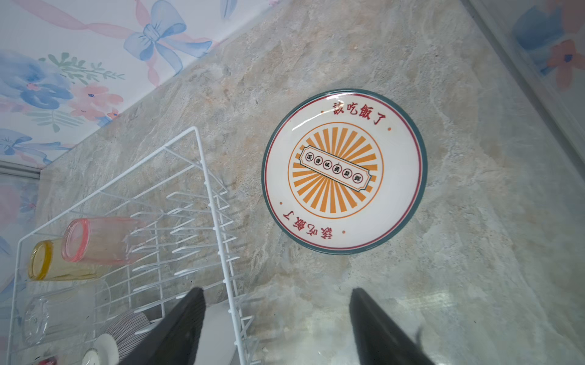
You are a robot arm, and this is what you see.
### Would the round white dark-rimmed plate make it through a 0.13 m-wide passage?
no

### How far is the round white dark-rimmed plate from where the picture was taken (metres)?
About 0.271 m.

